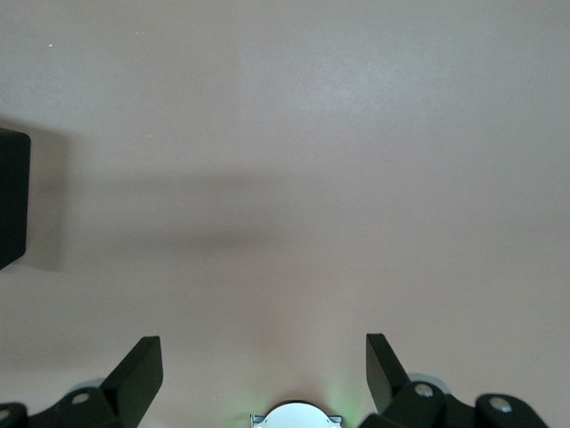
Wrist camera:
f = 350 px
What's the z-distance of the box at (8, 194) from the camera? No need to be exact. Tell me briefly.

Close to 21 inches.

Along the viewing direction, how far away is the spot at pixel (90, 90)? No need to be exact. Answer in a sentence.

It's 22 inches away.

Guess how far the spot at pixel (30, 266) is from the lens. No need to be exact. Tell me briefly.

Somewhere near 25 inches.

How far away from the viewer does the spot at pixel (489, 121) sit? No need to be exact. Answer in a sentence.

Its depth is about 22 inches.

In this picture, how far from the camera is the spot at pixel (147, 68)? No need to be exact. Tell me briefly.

Estimated at 21 inches.

